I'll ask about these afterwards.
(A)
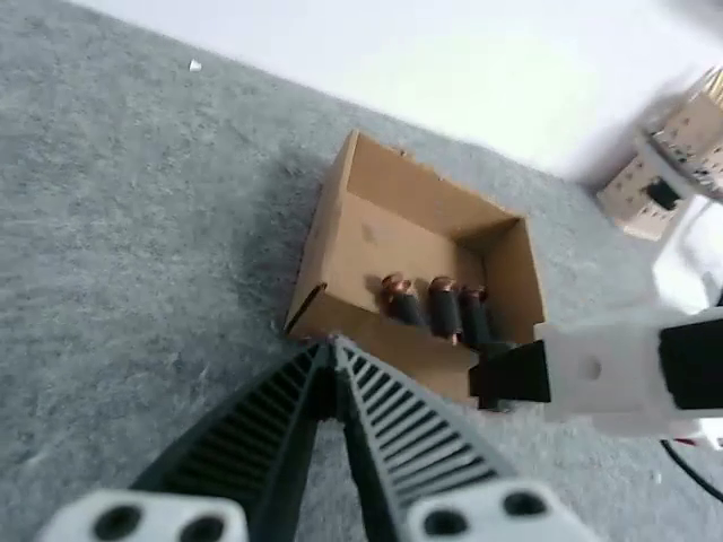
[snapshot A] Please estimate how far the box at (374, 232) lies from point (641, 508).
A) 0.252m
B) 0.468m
A
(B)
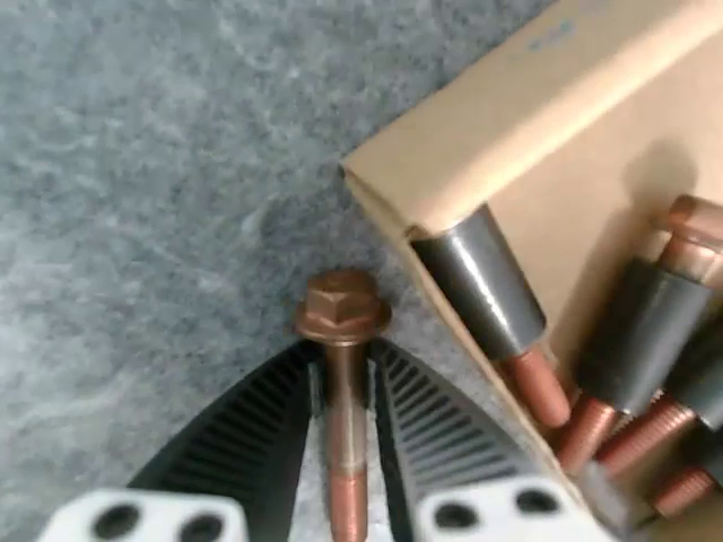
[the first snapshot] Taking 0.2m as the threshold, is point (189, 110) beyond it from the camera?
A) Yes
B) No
A
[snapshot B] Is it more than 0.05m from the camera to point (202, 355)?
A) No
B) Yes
B
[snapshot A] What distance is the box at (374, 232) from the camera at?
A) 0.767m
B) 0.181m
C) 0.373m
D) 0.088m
C
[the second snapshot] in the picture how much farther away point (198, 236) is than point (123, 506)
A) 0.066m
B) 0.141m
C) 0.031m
C
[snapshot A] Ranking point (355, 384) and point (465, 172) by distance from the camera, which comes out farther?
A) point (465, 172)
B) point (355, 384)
A
